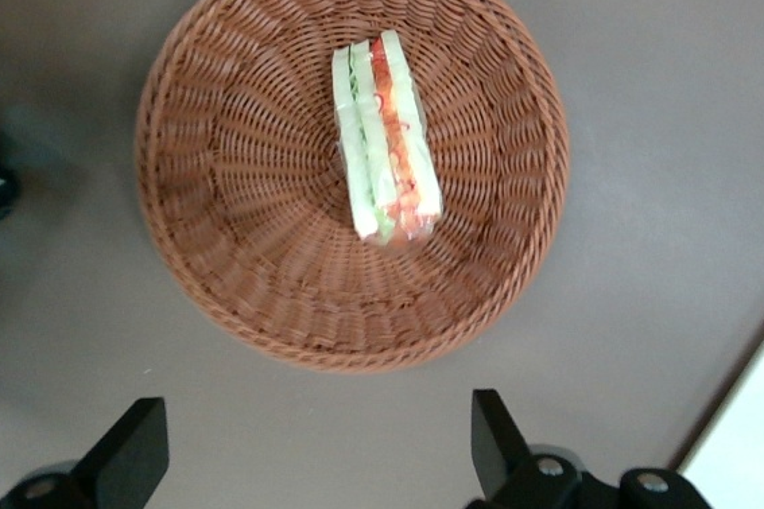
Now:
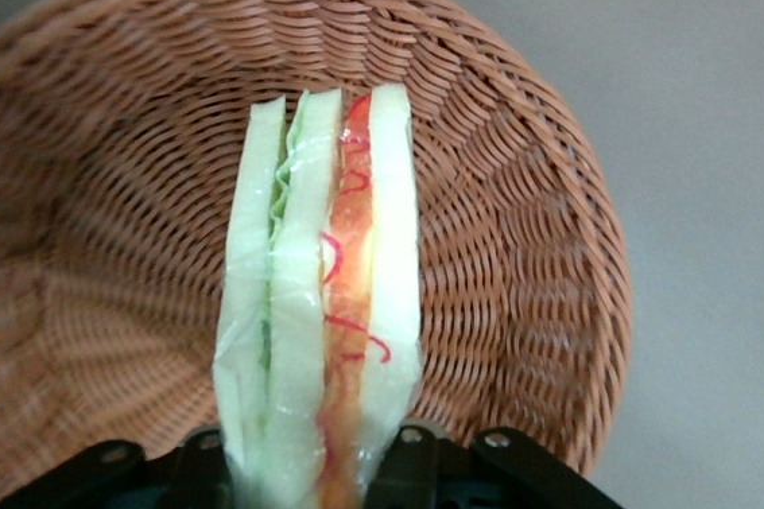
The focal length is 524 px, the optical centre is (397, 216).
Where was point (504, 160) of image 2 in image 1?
[477, 45]
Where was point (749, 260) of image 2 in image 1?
[664, 91]
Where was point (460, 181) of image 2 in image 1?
[454, 66]
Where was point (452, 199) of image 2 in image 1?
[450, 78]
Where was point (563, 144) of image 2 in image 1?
[507, 26]
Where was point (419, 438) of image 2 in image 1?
on the gripper
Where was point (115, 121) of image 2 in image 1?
[240, 64]
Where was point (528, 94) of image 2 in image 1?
[482, 0]
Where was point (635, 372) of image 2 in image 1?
[594, 180]
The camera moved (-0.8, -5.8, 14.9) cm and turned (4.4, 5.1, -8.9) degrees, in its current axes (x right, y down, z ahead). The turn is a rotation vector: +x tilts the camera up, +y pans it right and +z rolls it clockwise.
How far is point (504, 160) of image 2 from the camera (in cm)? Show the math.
In image 1: (477, 45)
Lens distortion: small
Without the rotation = (477, 45) rotated by (-4.4, -5.1, 8.9) degrees = (450, 100)
Disparity in y = 100 − 160 = -60 px
Pixels from centre = 100 − 216 = -116 px
Depth = (focal length × move down − pixels from centre × move ahead) ÷ disparity = (524 × (-5.8) − (-116) × 14.9) ÷ (-60) = (-3039.2 − (-1728.4)) ÷ (-60) = -1310.8 ÷ (-60) = 21.8 cm
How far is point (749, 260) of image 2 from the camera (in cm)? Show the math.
In image 1: (664, 91)
Lens distortion: small
Without the rotation = (664, 91) rotated by (-4.4, -5.1, 8.9) degrees = (617, 174)
Disparity in x = 617 − 749 = -132 px
Pixels from centre = 617 − 397 = 220 px
Depth = (focal length × move right − pixels from centre × move ahead) ÷ disparity = (524 × (-0.8) − 220 × 14.9) ÷ (-132) = (-419.2 − 3278) ÷ (-132) = -3697.2 ÷ (-132) = 28.0 cm
